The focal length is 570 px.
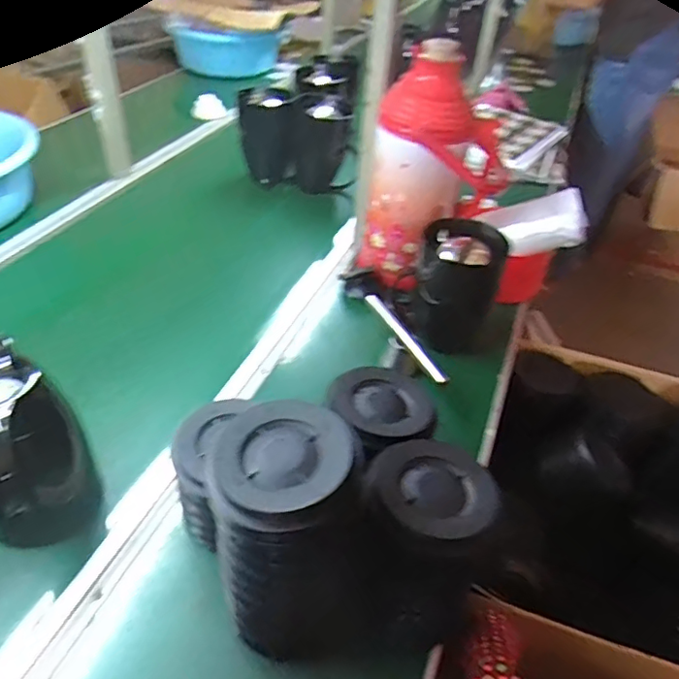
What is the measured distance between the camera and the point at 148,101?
6.941ft

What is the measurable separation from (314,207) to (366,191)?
32.5cm

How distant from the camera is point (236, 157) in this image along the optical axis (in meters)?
1.343

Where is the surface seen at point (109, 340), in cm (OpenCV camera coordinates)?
(-59.6, 0.4, 146.9)

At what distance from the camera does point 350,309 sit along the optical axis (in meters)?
1.060

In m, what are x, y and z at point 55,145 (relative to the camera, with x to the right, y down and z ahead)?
(-0.604, -0.414, 1.210)

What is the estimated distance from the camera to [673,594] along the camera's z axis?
32.78 inches

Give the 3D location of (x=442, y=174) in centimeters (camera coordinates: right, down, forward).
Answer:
(16.1, -25.8, 88.5)

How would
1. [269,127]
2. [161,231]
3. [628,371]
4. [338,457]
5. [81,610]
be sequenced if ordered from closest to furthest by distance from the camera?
[338,457], [81,610], [628,371], [269,127], [161,231]

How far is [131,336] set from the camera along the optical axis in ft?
4.857

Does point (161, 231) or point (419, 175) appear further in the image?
point (161, 231)

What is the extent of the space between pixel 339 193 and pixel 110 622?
0.947 meters

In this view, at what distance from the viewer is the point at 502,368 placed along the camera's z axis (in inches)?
35.81

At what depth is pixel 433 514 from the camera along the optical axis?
1.587 feet

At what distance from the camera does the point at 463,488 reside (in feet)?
1.672

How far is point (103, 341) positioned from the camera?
1466mm

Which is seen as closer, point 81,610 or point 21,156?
point 81,610

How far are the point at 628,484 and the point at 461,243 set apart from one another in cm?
47.1

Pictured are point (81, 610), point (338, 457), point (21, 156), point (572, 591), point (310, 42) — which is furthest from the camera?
point (310, 42)

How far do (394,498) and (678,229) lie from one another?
7.905 feet

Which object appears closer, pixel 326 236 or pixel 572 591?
pixel 572 591

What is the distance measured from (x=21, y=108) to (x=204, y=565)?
179.5 cm

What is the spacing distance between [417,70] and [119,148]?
721mm
